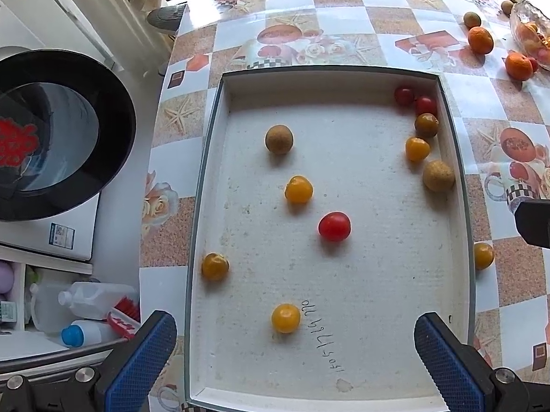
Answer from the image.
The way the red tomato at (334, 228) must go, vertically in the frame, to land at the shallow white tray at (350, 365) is down.
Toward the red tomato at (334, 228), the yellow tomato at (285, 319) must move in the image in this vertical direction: up.
